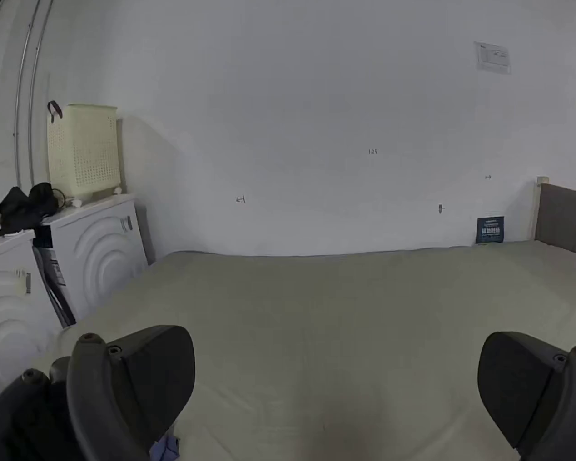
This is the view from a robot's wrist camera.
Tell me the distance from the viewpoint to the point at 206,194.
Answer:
1.285 meters
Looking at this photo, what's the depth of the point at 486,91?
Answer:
0.865 meters
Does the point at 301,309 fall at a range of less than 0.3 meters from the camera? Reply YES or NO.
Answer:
NO
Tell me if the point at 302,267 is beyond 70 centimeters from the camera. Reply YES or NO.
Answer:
YES
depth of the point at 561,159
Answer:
0.840 meters
